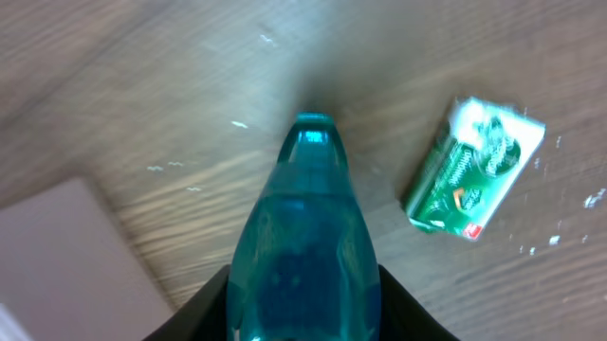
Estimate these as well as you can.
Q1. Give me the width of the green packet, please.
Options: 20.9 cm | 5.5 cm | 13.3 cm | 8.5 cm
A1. 5.5 cm

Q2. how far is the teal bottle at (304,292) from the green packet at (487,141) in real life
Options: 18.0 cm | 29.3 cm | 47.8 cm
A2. 18.0 cm

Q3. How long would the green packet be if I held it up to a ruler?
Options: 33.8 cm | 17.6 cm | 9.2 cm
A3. 9.2 cm

